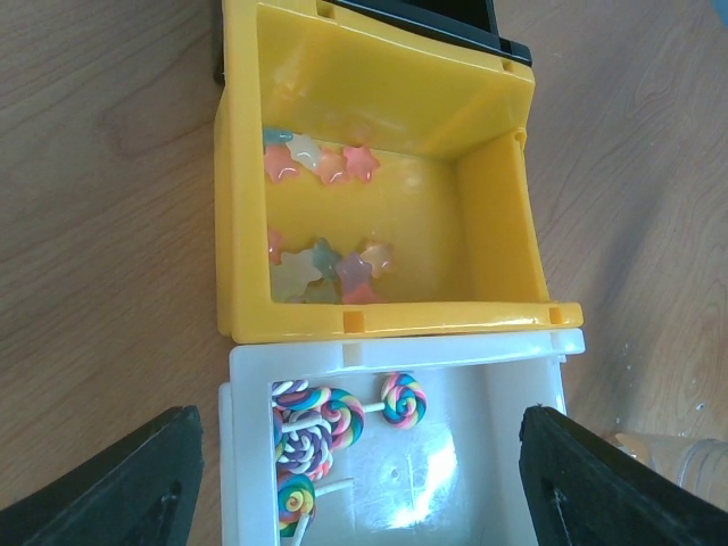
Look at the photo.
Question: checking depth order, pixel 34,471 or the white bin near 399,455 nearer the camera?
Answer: pixel 34,471

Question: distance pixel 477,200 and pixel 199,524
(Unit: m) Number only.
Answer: 0.210

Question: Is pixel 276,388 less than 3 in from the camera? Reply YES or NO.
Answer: NO

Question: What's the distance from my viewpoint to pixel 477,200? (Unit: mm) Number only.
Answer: 258

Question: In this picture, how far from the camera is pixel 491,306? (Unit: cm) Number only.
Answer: 15.8

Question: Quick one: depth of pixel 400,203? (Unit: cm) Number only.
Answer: 24.9

